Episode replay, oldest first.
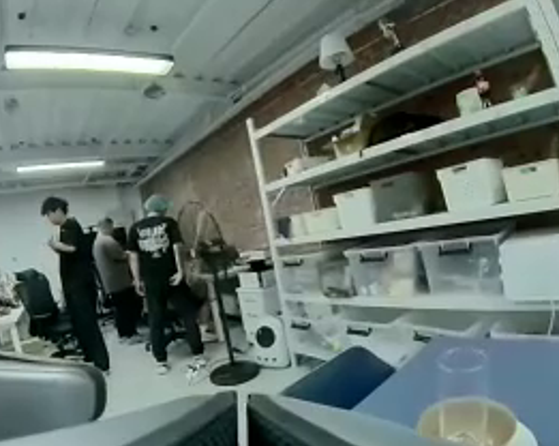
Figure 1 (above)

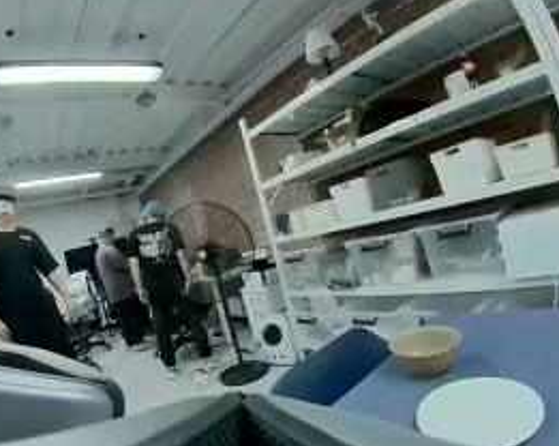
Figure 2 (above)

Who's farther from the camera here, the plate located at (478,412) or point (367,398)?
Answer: point (367,398)
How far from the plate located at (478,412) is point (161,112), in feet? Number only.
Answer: 13.6
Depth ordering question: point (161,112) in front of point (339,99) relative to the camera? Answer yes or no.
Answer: no
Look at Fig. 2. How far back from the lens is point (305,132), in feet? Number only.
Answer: 9.0
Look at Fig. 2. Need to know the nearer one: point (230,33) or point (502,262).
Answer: point (502,262)
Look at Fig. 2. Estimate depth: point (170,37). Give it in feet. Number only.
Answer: 7.4
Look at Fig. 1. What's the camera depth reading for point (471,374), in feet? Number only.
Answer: 1.0
